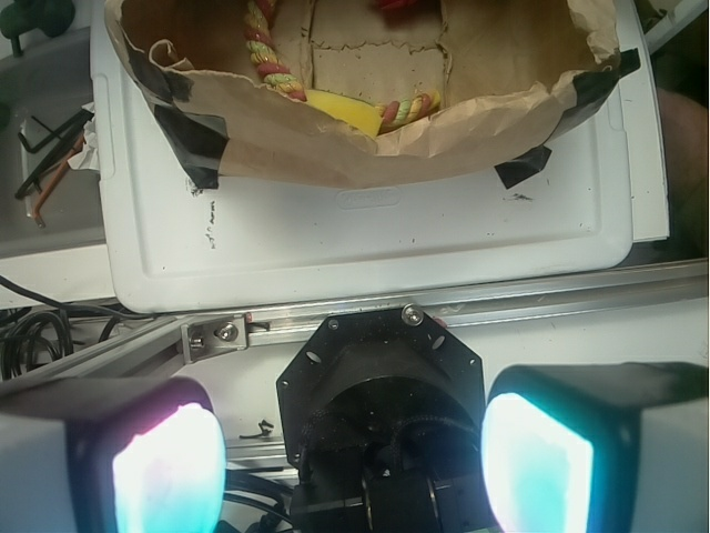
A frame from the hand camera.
Point to the white tray, then give the depth in centimeters. Write 'n/a' for anything that's not in the picture.
(367, 239), 27.8 cm

Tell me how far it is between the spot at (323, 208) and the spot at (113, 73).
About 20.4 cm

So which is further, the spot at (564, 355) or the spot at (327, 151)?
The spot at (564, 355)

